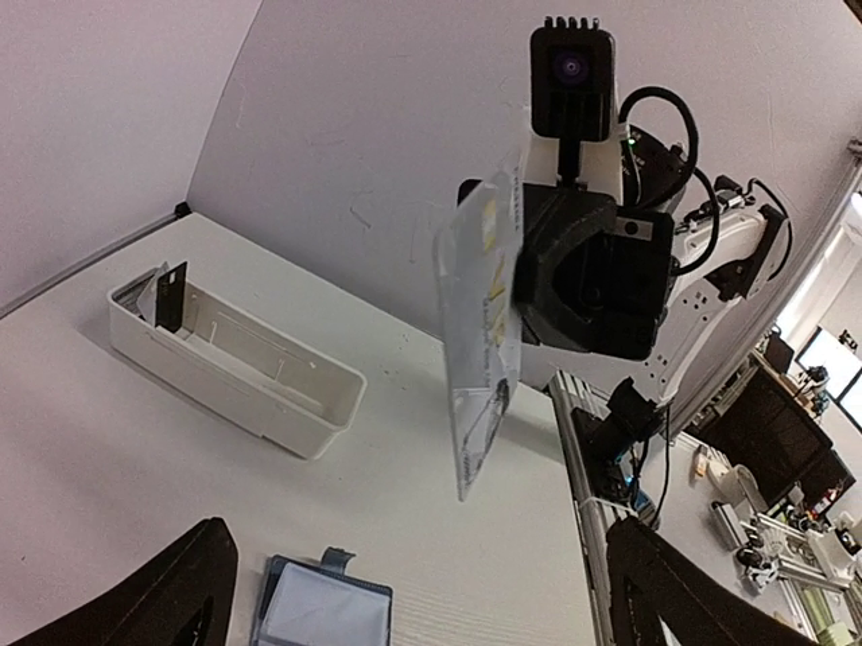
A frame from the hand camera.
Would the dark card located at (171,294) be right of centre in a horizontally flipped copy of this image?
Yes
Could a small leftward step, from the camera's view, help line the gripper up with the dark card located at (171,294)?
Yes
